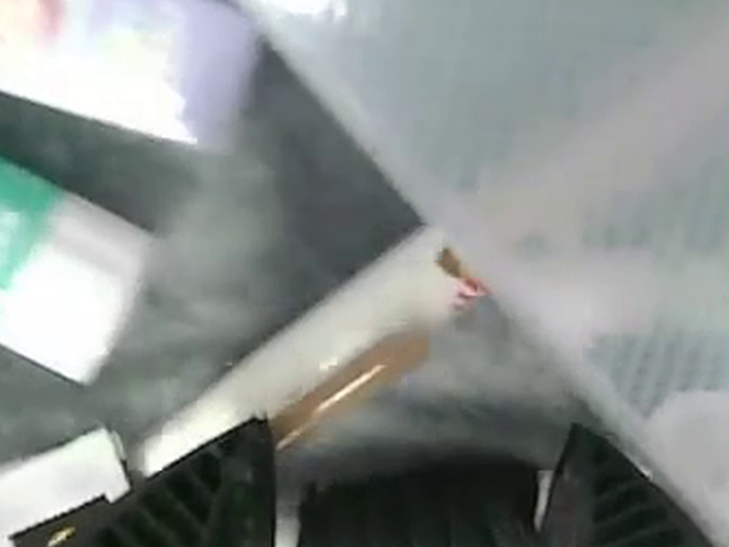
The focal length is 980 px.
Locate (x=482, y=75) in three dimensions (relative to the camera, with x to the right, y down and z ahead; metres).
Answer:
(0.014, -0.023, 0.116)

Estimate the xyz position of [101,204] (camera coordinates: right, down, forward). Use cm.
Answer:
(-3.3, -0.9, 12.3)

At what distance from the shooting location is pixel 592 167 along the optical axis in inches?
4.70

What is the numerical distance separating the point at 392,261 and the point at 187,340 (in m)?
0.029

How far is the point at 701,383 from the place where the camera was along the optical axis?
130mm

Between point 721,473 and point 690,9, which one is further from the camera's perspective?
point 721,473

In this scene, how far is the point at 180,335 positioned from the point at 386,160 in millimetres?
36

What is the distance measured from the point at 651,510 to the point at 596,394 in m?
0.024

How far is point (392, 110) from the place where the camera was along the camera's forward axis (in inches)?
4.62

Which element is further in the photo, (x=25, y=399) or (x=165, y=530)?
(x=25, y=399)

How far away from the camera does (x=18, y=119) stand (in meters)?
0.119

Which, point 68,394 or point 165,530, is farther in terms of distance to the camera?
point 68,394

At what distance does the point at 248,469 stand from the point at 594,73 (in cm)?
6.1

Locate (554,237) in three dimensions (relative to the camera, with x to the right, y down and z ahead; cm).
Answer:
(2.4, -0.4, 12.3)

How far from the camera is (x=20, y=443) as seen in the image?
0.439 feet

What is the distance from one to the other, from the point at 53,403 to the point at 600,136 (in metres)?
0.079

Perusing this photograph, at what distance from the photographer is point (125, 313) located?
127 mm

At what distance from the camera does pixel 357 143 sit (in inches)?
4.68

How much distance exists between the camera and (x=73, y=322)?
0.391 ft

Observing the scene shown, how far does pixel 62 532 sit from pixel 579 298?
0.078 metres

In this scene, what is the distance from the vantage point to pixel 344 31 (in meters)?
0.114
